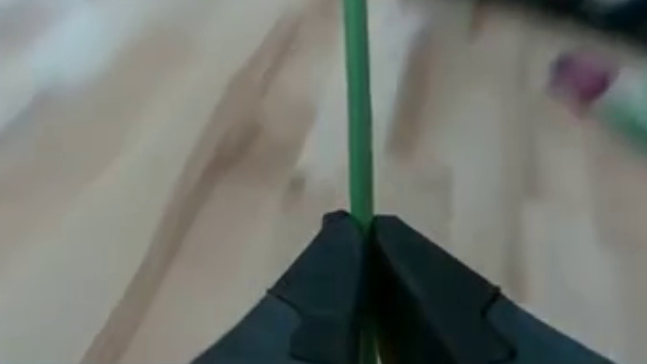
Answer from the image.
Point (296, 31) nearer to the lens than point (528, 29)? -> yes
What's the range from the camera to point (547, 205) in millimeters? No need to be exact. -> 370
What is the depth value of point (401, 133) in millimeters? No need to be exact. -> 387
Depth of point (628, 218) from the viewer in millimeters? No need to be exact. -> 380
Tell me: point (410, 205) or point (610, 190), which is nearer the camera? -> point (410, 205)
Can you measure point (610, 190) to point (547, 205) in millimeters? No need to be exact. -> 58
